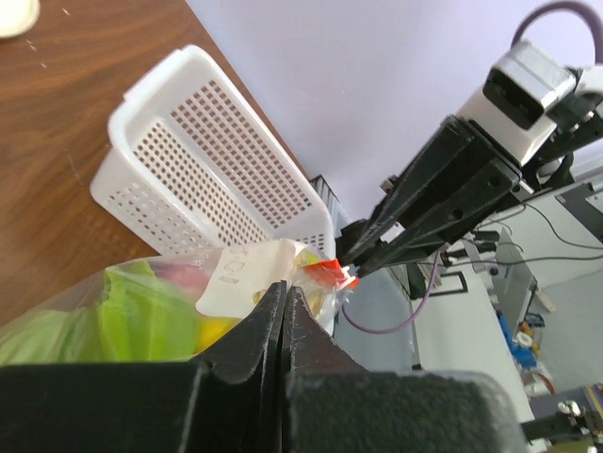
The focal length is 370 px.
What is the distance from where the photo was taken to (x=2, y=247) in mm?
285

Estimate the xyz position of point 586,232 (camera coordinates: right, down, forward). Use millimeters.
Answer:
(692, 8, 901)

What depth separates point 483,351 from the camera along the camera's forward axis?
249.9cm

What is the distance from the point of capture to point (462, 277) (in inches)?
98.34

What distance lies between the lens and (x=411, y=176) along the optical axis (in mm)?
269

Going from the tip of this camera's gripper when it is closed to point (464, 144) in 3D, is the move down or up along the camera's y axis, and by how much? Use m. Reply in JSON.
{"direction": "up", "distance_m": 0.083}

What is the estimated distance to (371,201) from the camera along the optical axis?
103.3 centimetres

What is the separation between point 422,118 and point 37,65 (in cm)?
75.5

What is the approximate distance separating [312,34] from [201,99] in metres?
0.416

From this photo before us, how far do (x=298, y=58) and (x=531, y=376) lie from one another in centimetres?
253.1

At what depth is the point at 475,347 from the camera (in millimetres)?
2540

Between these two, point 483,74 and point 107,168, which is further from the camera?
point 483,74

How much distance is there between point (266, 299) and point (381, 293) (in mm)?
947

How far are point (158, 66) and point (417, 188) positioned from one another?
0.964 feet

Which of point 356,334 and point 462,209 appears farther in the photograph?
point 356,334

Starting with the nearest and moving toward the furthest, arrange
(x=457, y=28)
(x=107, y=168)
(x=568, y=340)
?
1. (x=107, y=168)
2. (x=457, y=28)
3. (x=568, y=340)

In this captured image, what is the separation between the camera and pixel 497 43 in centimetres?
76.4

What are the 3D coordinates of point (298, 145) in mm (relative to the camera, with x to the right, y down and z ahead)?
(-25, -218, 959)

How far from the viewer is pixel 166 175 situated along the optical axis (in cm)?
47.5

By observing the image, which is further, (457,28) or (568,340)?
(568,340)

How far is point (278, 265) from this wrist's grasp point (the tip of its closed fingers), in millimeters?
57

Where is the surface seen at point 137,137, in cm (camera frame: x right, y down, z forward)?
(-21.1, -11.4, 45.2)

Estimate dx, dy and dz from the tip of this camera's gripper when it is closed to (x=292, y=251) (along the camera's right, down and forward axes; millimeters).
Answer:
(-1, -12, 65)

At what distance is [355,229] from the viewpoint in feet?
2.267

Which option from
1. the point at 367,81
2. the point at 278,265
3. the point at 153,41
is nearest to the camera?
the point at 278,265

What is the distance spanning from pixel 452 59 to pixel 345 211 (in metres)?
0.466

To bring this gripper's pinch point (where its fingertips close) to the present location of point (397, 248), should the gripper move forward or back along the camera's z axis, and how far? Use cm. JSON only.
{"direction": "forward", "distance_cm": 11.5}
